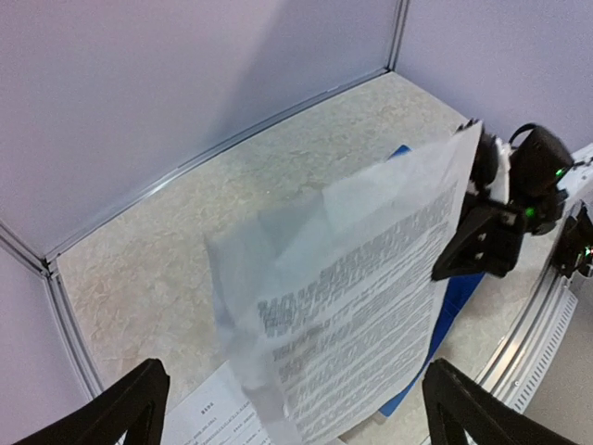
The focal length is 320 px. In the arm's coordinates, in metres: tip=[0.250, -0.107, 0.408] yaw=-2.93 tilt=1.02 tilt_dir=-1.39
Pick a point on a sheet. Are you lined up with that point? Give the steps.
Sheet: pixel (328, 301)
Spot straight below the gripper: (289, 392)
Error right in the image ~ 0.019 m
Error up in the image ~ 0.047 m
Image right, in the arm's axes = (cos(yaw), sin(yaw)) = (cos(-2.93), sin(-2.93)) = (-0.978, -0.210)
Image up, in the arm's axes = (-sin(yaw), cos(yaw)) = (0.210, -0.978)
Move = error right * image right + error up * image up = 0.019 * (-0.978, -0.210) + 0.047 * (0.210, -0.978) = (-0.009, -0.050) m
Goal = tip + move = (0.250, -0.107) + (-0.009, -0.050) = (0.241, -0.157) m
Length of the move = sqrt((-0.009)**2 + (-0.050)**2) = 0.051 m
Lined up (within 0.02 m)? 0.051 >= 0.02, so no
